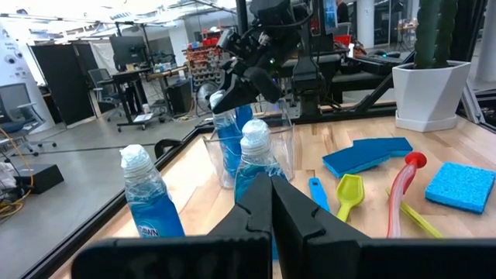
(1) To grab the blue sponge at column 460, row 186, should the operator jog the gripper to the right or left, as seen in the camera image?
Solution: Right
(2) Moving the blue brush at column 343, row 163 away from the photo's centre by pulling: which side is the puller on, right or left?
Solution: Right
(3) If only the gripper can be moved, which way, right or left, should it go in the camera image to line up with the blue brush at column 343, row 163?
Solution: Right
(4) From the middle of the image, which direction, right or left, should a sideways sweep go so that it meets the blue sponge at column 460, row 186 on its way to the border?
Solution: Right
